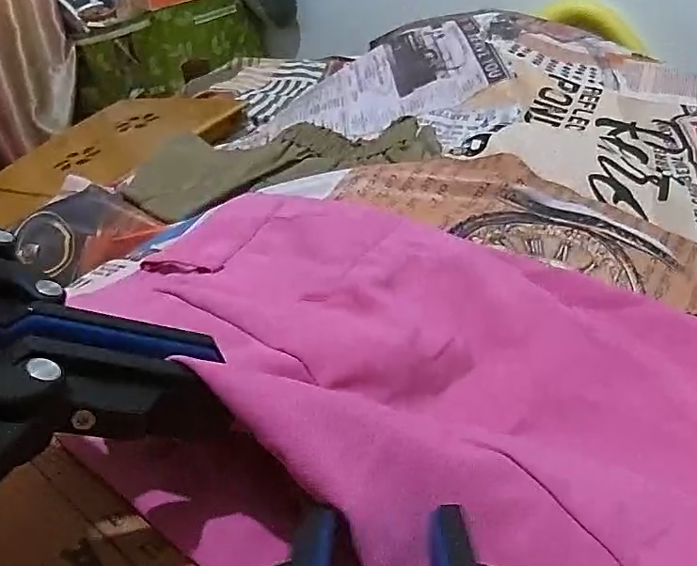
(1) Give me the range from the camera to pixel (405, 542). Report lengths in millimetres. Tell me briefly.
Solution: In camera coordinates, pixel (405, 542) has a depth of 119 mm.
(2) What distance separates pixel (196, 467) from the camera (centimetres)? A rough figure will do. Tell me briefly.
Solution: The camera sees pixel (196, 467) at a depth of 16 cm.
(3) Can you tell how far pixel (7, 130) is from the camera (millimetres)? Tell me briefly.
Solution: Pixel (7, 130) appears at a camera distance of 1570 mm.
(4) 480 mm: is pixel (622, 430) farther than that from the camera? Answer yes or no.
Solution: no
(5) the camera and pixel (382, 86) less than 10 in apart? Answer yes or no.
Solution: no
